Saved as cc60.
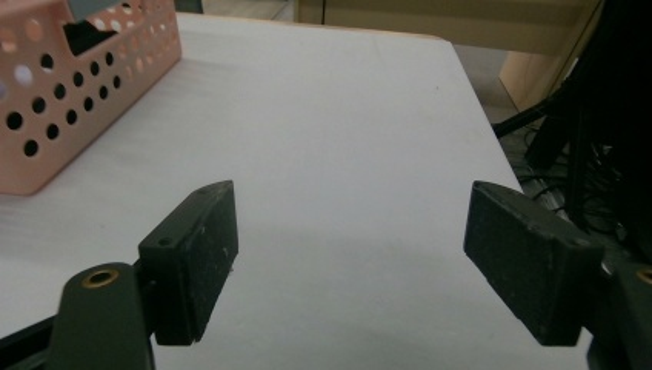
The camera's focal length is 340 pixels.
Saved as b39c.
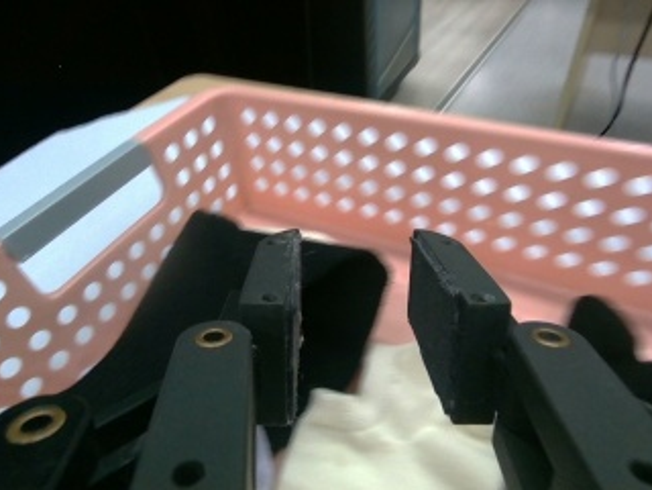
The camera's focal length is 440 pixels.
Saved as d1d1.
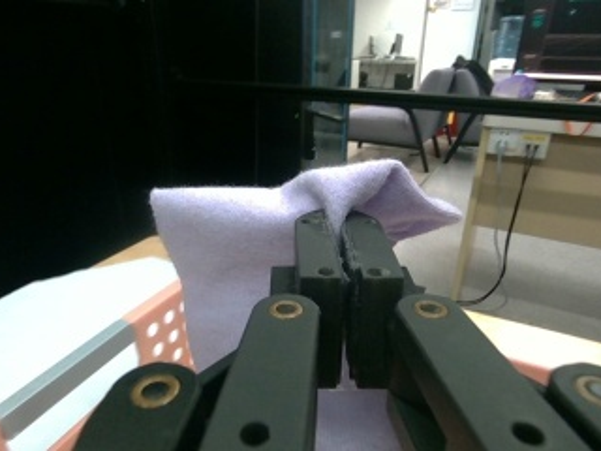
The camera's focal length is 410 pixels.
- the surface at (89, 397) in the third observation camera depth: 22.5 cm
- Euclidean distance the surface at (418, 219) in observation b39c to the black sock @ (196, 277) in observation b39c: 12.3 cm
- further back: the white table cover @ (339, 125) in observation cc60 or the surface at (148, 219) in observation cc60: the white table cover @ (339, 125) in observation cc60
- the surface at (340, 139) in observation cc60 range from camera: 22.4 cm
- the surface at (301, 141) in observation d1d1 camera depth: 145.4 cm
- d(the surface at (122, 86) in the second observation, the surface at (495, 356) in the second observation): 142.1 cm
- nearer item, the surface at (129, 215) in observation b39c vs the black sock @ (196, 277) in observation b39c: the black sock @ (196, 277) in observation b39c
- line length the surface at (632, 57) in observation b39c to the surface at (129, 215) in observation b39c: 136.9 cm
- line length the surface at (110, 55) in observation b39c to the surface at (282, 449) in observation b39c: 132.0 cm
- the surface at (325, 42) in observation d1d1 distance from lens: 154.3 cm
